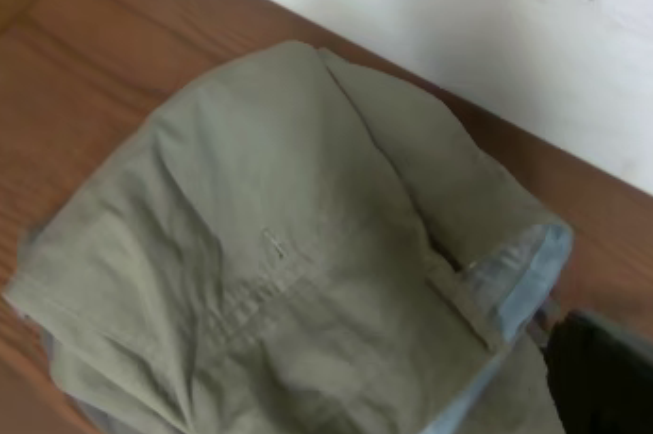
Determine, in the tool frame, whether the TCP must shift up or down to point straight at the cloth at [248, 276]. down
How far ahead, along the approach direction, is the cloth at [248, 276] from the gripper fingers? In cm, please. 22.1
